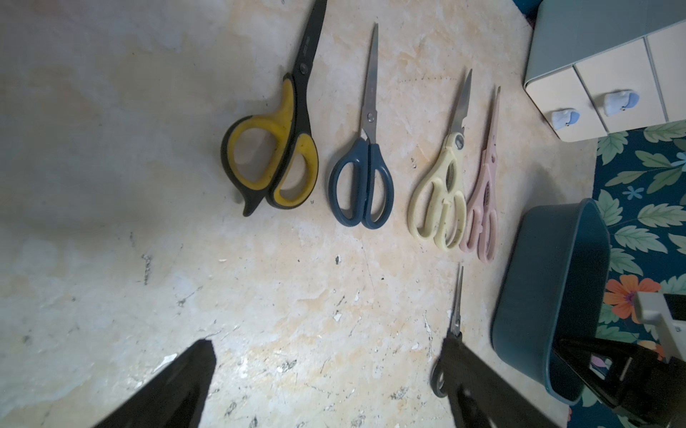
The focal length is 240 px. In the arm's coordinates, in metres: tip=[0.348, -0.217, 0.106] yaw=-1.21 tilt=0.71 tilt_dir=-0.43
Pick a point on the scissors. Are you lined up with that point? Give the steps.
Scissors: at (287, 123)
Where the gripper would land if lowered straight down: (266, 291)
Offset right in the image ≈ 0.009 m
Offset up in the image ≈ 0.111 m
Image right, in the arm's axes = (cos(yaw), sin(yaw)) = (cos(-1.21), sin(-1.21)) = (0.353, -0.936)
Image up, in the arm's axes = (-sin(yaw), cos(yaw)) = (0.936, 0.353)
Move = offset right × image right + offset up × image up = 0.009 × (0.353, -0.936) + 0.111 × (0.936, 0.353) = (0.107, 0.031) m
Target = tip + move = (0.348, -0.217) + (0.107, 0.031) = (0.455, -0.186) m
Length of the move = √(0.107² + 0.031²) = 0.111 m
Lined up (within 0.02 m)? 0.111 ≥ 0.02, so no
